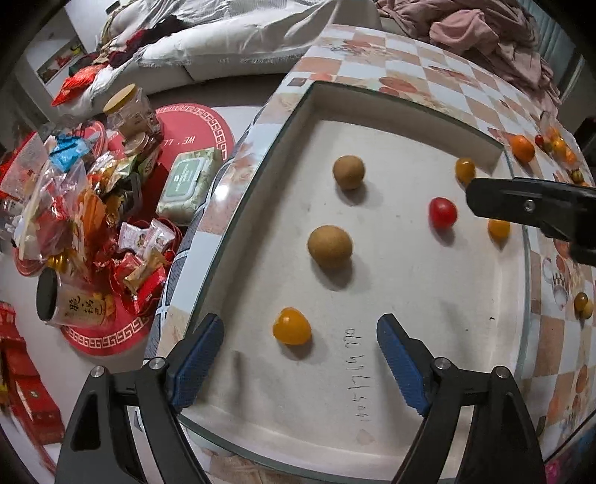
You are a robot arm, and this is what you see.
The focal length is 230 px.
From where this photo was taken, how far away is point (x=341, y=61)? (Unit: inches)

It's roughly 9.9 inches from the lens.

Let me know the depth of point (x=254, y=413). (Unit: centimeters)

That's 12.0 centimeters.

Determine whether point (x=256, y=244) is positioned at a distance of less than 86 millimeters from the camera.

No.

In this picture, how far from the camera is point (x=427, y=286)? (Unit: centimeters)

I'd estimate 13.9 centimeters.

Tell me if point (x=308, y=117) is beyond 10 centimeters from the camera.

Yes.

